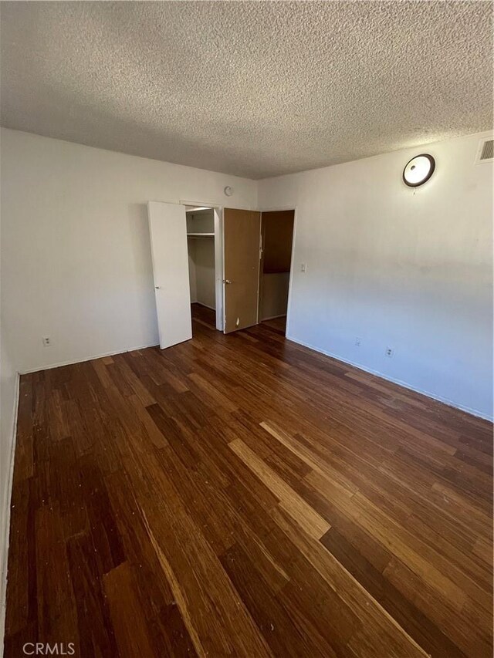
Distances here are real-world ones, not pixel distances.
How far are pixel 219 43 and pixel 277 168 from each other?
7.94ft

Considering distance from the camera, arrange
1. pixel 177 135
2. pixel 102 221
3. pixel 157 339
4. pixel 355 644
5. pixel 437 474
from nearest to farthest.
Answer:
pixel 355 644, pixel 437 474, pixel 177 135, pixel 102 221, pixel 157 339

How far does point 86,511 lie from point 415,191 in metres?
3.78

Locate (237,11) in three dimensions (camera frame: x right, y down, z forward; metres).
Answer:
(-0.04, -1.33, 1.05)

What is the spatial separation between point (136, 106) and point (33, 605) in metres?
2.97

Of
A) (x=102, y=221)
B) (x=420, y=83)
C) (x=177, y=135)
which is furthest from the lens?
(x=102, y=221)

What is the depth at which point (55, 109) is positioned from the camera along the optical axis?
194 centimetres

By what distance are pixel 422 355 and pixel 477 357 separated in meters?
0.45

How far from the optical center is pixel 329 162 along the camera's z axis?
3055 millimetres

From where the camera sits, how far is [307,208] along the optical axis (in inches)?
140

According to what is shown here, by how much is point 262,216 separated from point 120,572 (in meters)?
4.56

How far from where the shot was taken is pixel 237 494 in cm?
160

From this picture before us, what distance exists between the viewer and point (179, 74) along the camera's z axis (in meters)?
1.48

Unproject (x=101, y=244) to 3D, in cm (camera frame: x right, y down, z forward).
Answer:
(-178, -104, 306)

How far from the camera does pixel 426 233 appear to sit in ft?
8.29

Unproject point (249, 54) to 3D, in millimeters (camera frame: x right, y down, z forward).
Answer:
(14, -1424, 1294)

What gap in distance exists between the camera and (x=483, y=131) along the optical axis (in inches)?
82.4

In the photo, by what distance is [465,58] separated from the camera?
4.19ft

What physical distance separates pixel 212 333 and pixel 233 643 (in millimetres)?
3559

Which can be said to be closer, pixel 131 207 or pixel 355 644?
pixel 355 644

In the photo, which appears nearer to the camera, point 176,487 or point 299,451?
point 176,487

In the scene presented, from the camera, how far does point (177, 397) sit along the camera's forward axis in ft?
8.43
